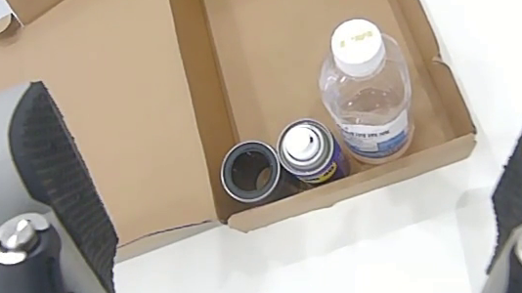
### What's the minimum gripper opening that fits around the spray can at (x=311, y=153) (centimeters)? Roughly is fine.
Somewhere near 4 centimeters.

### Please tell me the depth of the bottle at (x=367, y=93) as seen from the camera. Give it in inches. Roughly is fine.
It's about 12 inches away.

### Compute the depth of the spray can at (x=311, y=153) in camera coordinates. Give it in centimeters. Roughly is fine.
Approximately 34 centimeters.

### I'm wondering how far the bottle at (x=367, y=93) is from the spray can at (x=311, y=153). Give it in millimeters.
About 70 millimeters, straight-line.

